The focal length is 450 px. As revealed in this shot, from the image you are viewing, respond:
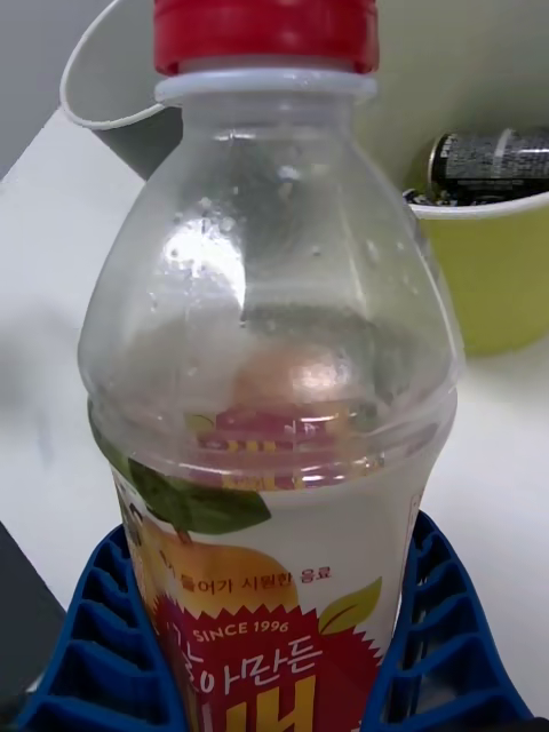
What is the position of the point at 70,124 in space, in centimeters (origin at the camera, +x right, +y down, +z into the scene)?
(-38.1, -47.0, 85.0)

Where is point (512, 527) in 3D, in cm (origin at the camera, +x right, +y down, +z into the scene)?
(18.7, 12.2, 34.1)

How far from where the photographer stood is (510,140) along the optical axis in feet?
1.079

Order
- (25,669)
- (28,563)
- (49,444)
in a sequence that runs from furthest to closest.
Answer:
(49,444) → (28,563) → (25,669)

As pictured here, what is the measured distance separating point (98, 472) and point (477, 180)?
0.464m

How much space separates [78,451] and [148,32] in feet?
1.495

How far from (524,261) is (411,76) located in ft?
0.622

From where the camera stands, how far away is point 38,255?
2.355 ft

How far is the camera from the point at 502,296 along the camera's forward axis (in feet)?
0.906

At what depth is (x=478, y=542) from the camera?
34.5 centimetres

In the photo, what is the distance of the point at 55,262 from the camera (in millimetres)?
694

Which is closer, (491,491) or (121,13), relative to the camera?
(491,491)

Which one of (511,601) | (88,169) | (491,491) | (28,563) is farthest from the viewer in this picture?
(88,169)

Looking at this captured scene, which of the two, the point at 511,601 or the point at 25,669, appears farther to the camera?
the point at 25,669

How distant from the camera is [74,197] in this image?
0.749 m

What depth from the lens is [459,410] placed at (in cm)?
39.0

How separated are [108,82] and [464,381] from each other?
0.453 m

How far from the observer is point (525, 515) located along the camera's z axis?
34.2 centimetres

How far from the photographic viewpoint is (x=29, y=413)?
577 millimetres

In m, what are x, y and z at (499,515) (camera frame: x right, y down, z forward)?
(0.179, 0.114, 0.348)

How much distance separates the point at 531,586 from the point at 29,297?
0.714 meters

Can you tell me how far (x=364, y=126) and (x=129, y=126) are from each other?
0.181 m

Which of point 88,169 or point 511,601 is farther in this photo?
point 88,169
